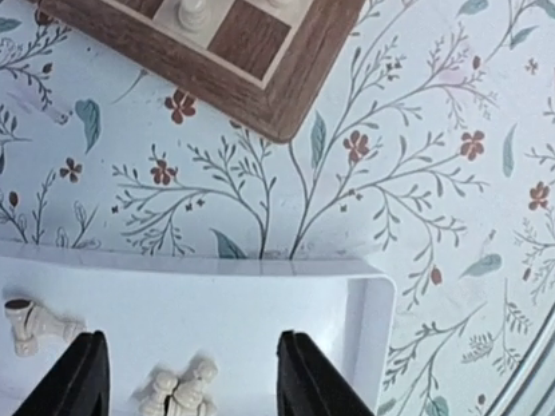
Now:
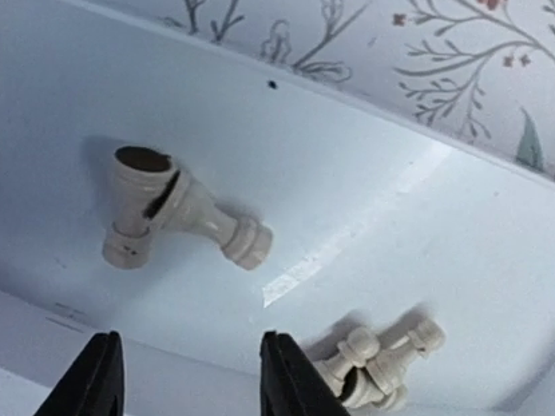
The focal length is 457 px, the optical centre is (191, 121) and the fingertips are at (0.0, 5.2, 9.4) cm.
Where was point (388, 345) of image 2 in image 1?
[183, 380]
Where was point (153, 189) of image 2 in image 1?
[22, 317]
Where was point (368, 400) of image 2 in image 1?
out of view
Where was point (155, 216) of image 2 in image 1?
[27, 328]
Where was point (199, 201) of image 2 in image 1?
[43, 318]
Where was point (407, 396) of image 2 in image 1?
[216, 412]
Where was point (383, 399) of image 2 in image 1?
[196, 414]
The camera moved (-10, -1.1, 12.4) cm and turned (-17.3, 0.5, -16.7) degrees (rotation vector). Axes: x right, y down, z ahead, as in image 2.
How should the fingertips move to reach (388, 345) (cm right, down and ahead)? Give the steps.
Match in image 1: (183, 380)
Lens distortion: too large to triangulate
Estimated depth ≈ 13.3 cm
Right of the camera ≈ 6.7 cm
Down from the camera ≈ 7.6 cm
Offset = (right, down, depth) - fingertips = (6.7, 7.6, 13.3) - (0.0, 5.2, 9.4) = (6.7, 2.4, 3.9) cm
Between the fingers? no
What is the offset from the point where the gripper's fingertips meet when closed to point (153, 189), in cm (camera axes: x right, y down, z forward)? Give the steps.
Match in image 1: (22, 317)
Lens distortion: too large to triangulate
Estimated depth ≈ 11.1 cm
Right of the camera = (x - centre x) * depth / focal length = (153 - 191) * 11.1 / 457 = -0.9 cm
Down from the camera = (y - centre y) * depth / focal length = (189 - 121) * 11.1 / 457 = 1.7 cm
Offset = (right, down, depth) - fingertips = (-0.9, 1.7, 11.1) - (0.0, 5.2, 9.4) = (-0.9, -3.5, 1.7) cm
Between the fingers? no
